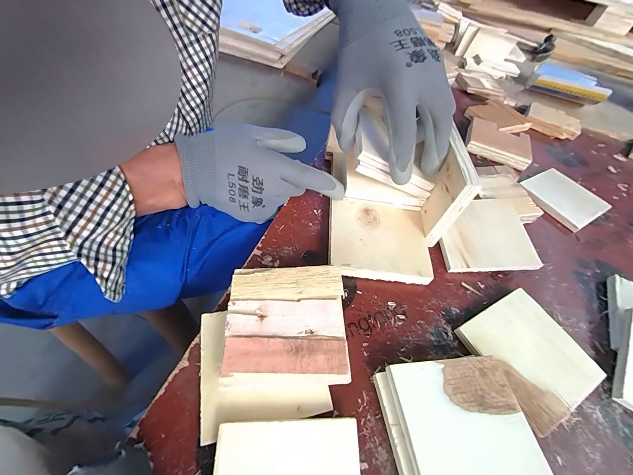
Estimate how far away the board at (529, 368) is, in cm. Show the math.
Opposite edges: (484, 310), (573, 411)
Real size ≈ 11.9 cm
Apparent size = √((573 − 484)² + (411 − 310)²) = 135 px
Focal length ≈ 270 px
Distance from the camera = focal length × real size / apparent size = 270 × 11.9 / 135 = 23.8 cm
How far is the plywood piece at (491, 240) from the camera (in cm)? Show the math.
Opposite edges: (439, 242), (532, 243)
Real size ≈ 10.4 cm
Apparent size = √((532 − 439)² + (243 − 242)²) = 93 px
Distance from the camera = focal length × real size / apparent size = 270 × 10.4 / 93 = 30.2 cm
